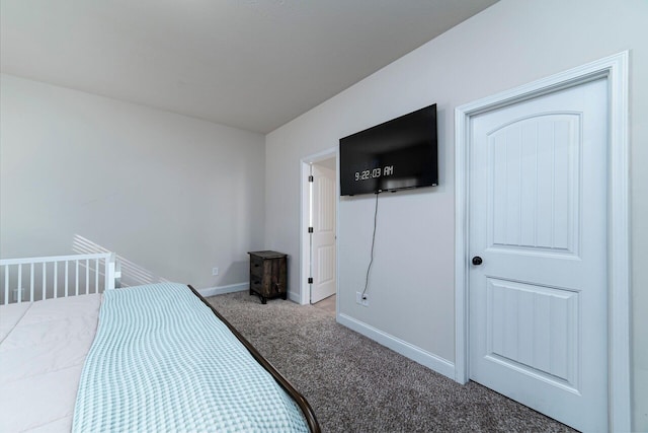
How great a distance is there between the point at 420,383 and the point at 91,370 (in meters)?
1.88

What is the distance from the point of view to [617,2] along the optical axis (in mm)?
1303

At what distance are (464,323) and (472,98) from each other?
1.59 metres

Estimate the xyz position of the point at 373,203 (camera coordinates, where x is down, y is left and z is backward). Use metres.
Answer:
(-0.13, -0.48, -2.57)

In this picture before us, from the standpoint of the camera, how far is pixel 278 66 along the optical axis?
240 centimetres

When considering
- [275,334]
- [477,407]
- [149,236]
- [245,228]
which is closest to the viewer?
[477,407]

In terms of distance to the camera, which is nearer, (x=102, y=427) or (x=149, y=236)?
(x=102, y=427)

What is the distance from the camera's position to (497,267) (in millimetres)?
1765

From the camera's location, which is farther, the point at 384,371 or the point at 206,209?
the point at 206,209

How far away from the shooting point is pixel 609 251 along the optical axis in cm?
133

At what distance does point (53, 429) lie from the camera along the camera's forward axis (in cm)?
70

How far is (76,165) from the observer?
2930mm

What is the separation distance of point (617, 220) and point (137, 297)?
2809 millimetres

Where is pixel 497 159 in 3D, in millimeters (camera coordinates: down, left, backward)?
(-380, -1165, -1752)

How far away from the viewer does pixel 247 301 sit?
358cm

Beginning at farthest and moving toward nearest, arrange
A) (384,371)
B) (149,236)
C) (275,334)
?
(149,236)
(275,334)
(384,371)

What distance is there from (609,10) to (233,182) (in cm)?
396

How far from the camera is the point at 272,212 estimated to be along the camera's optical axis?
4.15 meters

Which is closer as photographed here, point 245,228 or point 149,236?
point 149,236

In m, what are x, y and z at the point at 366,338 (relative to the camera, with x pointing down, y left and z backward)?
(1.19, -0.41, -2.55)

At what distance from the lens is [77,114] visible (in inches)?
115

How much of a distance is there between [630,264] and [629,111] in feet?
2.41

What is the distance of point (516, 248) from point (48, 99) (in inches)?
179
